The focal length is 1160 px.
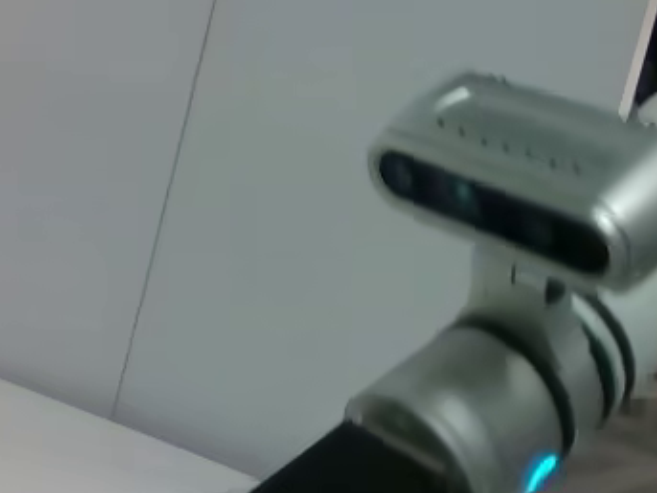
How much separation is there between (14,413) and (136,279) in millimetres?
170

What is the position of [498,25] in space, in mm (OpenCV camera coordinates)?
(137, -177, 943)

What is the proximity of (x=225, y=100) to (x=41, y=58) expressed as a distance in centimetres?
21.4

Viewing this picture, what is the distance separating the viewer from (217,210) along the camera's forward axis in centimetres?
105.0

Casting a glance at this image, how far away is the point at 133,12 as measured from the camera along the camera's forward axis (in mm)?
1106

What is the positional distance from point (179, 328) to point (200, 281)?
49 millimetres

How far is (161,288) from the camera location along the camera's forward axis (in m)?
1.070

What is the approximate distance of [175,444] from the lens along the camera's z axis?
105.1 cm

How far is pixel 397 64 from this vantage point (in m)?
0.981

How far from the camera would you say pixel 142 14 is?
1.101 meters

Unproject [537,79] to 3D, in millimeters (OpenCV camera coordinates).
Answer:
(165, -132, 926)

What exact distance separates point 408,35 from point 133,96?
0.917ft

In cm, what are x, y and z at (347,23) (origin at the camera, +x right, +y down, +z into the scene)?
(1.6, -19.0, 100.5)

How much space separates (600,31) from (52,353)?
0.583 meters

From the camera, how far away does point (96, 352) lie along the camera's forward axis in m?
1.096

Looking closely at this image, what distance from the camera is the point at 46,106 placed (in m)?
1.142

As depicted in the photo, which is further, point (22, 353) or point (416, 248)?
point (22, 353)

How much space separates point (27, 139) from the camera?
115.0 cm

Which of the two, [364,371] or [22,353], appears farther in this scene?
[22,353]

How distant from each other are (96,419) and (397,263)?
30.7 cm
